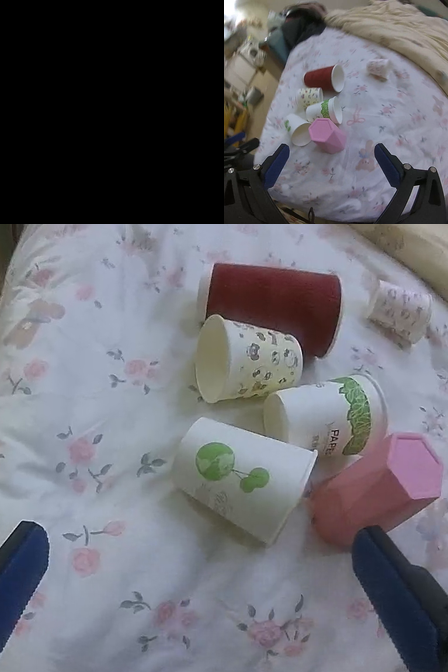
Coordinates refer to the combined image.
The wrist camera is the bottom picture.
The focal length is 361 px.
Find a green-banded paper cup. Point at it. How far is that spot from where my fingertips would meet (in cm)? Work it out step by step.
Where the fingertips would meet: at (198, 517), depth ≈ 13.1 cm
Green-banded paper cup: at (324, 416), depth ≈ 25.1 cm
Ahead = object depth − fingertip depth = 25.1 − 13.1 = 12.0 cm
Right of the fingertips ≈ 9.2 cm
Down from the fingertips ≈ -4.0 cm
Straight-line distance = √(ahead² + right² + down²) = √(12.0² + 9.2² + (-4.0)²) = 15.6 cm
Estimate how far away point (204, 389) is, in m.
0.30
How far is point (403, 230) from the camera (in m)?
0.45
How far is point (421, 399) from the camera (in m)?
0.36
